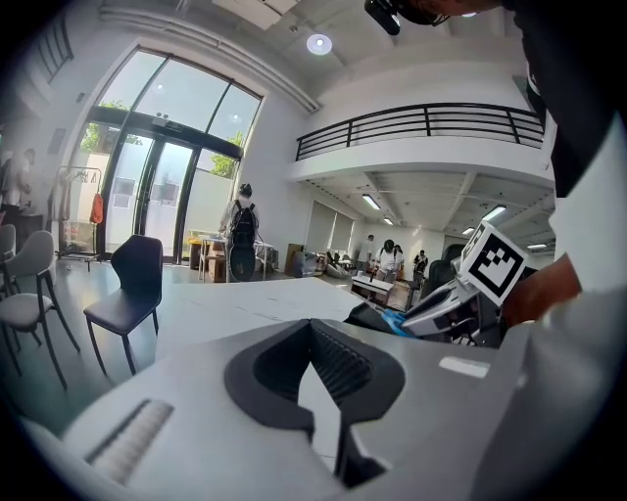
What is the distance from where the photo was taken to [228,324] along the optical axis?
307 mm

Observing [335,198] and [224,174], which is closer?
[224,174]

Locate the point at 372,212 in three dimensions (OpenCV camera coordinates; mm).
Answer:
(2489, -1476, 5713)

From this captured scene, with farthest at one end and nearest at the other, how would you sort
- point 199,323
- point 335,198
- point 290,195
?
point 335,198
point 290,195
point 199,323

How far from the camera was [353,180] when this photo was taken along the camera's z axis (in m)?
3.685

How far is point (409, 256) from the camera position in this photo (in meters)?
5.675

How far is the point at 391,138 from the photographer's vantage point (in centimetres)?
227.4

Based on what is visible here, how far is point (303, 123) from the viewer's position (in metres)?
3.753

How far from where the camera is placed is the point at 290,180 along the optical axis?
3.799 meters

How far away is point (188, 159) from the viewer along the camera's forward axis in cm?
219.9

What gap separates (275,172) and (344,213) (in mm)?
3343

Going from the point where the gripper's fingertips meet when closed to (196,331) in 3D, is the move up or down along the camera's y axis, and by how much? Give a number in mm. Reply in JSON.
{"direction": "down", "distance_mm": 124}

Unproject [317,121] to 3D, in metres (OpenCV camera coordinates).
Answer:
(0.175, -3.663, 3.490)

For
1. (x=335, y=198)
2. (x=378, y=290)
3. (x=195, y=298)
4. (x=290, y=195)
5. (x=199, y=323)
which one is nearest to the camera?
(x=199, y=323)

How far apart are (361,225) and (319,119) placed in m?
4.316

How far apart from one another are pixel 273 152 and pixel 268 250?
255.9 centimetres

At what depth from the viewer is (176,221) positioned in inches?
90.99

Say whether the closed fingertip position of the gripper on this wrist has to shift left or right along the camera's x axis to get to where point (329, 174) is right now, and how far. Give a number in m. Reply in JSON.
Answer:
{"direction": "right", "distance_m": 0.379}

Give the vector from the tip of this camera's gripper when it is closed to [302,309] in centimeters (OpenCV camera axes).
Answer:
(-4.0, 15.1, 36.4)

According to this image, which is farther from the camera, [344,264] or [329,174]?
[344,264]

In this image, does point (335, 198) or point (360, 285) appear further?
point (335, 198)

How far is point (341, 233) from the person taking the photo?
5999mm

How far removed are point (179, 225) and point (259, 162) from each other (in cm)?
226.3

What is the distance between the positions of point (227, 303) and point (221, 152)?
3.635 metres

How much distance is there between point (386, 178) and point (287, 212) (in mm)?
2721

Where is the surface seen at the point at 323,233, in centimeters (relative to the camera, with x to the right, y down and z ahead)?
(45.2, -58.8, 556.7)

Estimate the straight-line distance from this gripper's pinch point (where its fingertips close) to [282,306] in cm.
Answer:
39.9
